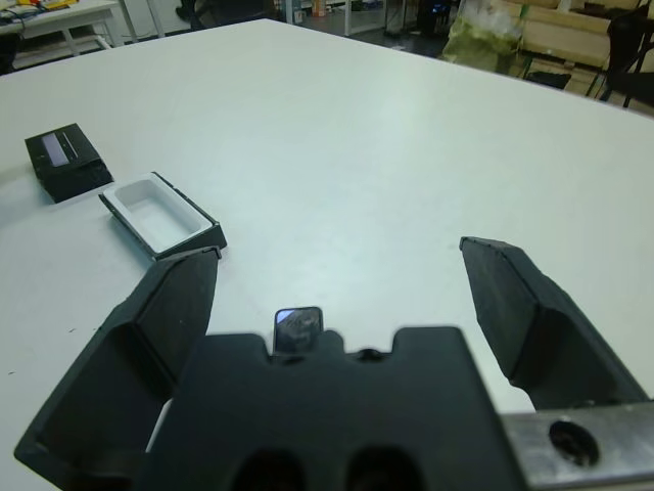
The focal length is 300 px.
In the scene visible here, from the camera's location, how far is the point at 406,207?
0.266 meters

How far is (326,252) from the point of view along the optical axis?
0.230m

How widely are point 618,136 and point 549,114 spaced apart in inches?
3.27

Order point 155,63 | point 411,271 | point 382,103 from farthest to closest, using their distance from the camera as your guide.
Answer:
point 155,63, point 382,103, point 411,271

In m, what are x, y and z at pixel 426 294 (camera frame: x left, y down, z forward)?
(-0.059, 0.021, 0.202)

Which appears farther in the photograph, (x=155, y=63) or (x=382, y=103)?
(x=155, y=63)

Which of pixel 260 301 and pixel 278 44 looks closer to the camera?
pixel 260 301

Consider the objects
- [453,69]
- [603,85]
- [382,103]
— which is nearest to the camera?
[382,103]

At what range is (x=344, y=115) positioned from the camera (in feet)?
1.304

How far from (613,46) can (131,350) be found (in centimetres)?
228.3

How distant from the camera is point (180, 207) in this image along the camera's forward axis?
0.235 meters

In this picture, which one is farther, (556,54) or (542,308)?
(556,54)

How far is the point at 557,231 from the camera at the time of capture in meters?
0.241

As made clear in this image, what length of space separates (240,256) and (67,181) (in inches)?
7.54

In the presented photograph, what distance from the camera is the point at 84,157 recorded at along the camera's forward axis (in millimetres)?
283

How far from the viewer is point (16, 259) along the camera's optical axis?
8.99 inches

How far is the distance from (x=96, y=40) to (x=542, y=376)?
2508 millimetres

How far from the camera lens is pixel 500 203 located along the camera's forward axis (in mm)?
267

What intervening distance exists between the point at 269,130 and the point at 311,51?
34.8 cm

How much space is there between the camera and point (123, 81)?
0.512 metres

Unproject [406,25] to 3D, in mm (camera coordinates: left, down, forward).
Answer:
(-800, -2774, 3517)

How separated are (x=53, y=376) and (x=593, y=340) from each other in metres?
0.241

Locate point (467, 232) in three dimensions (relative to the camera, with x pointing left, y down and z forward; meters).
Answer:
(-0.104, -0.024, 0.242)
